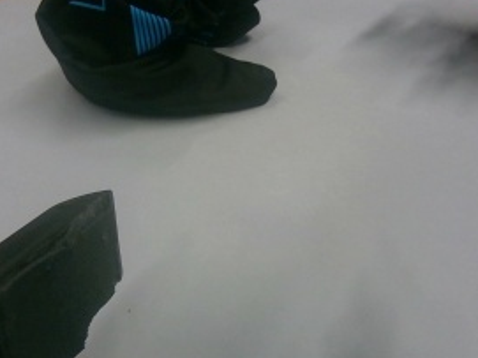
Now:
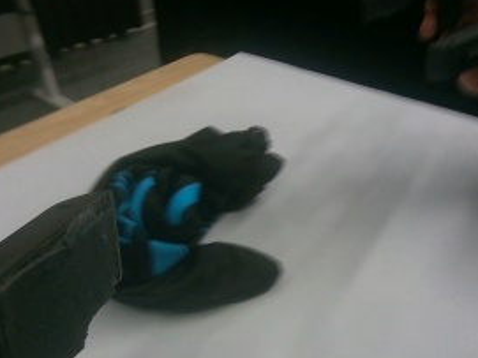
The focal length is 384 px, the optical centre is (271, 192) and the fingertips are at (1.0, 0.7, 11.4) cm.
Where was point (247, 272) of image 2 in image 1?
[239, 77]
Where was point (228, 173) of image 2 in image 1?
out of view
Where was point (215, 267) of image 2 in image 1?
[204, 63]
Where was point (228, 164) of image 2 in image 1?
out of view
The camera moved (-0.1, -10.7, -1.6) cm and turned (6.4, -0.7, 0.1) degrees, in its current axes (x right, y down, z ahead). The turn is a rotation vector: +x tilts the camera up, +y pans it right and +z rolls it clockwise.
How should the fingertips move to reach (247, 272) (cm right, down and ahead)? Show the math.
Same point in image 1: (239, 77)
Lens distortion: small
Without the rotation = (239, 77) rotated by (-6.4, 0.7, -0.1) degrees = (244, 123)
Disparity in y = 123 − 272 = -149 px
Pixels from centre = 123 − 192 = -69 px
Depth = (focal length × move down − pixels from centre × move ahead) ÷ disparity = (384 × (-10.7) − (-69) × (-1.6)) ÷ (-149) = (-4108.8 − 110.4) ÷ (-149) = -4219.2 ÷ (-149) = 28.3 cm
Right of the camera = (x − centre x) × depth ÷ focal length = (247 − 271) × 28.3 ÷ 384 = -1.8 cm
Down from the camera = (y − centre y) × depth ÷ focal length = (272 − 192) × 28.3 ÷ 384 = 5.9 cm
Offset = (right, down, depth) − fingertips = (-1.8, 5.9, 28.3) − (1.0, 0.7, 11.4) = (-2.8, 5.2, 16.9) cm
Between the fingers? no
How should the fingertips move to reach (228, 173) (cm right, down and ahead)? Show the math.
Same point in image 1: out of view, so can't triangulate
Estimated depth ≈ 30.1 cm
Right of the camera = (x − centre x) × depth ÷ focal length = (228 − 271) × 30.1 ÷ 384 = -3.4 cm
Down from the camera = (y − centre y) × depth ÷ focal length = (173 − 192) × 30.1 ÷ 384 = -1.5 cm
Offset = (right, down, depth) − fingertips = (-3.4, -1.5, 30.1) − (1.0, 0.7, 11.4) = (-4.4, -2.2, 18.7) cm
Between the fingers? no
